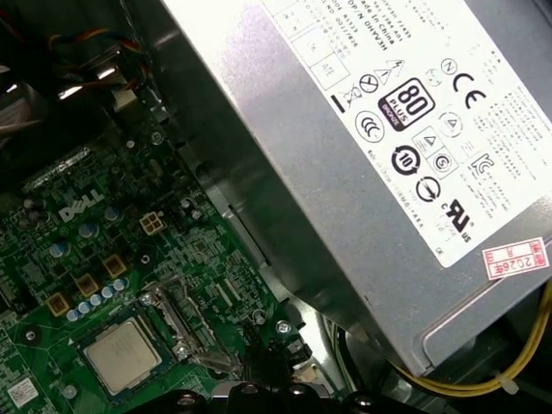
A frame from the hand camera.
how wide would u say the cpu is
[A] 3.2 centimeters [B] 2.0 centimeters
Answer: A
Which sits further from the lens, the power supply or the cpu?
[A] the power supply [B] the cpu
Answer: B
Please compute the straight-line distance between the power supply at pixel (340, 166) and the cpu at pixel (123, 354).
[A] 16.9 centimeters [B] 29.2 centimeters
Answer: A
